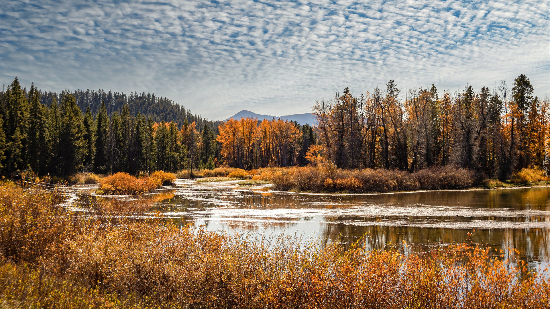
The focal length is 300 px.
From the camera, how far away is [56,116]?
6175cm

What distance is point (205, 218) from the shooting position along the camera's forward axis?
59.7ft

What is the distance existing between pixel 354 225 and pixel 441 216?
650cm

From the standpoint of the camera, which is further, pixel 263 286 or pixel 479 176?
pixel 479 176

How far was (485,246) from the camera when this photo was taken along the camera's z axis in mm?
11383

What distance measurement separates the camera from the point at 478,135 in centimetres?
4766

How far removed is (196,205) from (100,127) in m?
62.9

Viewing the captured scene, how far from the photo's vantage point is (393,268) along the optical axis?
6.49m

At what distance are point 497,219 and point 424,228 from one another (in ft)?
18.2

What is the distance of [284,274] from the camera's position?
6406mm

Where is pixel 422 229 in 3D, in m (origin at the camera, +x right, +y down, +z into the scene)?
(7.03, 3.60, 14.49)

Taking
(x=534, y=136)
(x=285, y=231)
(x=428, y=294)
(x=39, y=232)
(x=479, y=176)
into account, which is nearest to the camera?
(x=428, y=294)

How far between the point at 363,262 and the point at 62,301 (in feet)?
19.4

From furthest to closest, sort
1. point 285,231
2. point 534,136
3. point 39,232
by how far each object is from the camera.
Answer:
1. point 534,136
2. point 285,231
3. point 39,232

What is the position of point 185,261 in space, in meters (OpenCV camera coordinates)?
(-2.10, 2.51, 7.13)

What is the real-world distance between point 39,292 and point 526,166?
65643 millimetres

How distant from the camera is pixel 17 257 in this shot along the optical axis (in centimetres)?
701

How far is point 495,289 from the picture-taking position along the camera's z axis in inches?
233

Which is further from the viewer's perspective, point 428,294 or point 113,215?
point 113,215

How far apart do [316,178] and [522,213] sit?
19486 millimetres

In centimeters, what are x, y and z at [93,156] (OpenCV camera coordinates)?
(-4235, 43, 7088)

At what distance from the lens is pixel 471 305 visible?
574 centimetres

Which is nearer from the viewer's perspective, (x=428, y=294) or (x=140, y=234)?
(x=428, y=294)
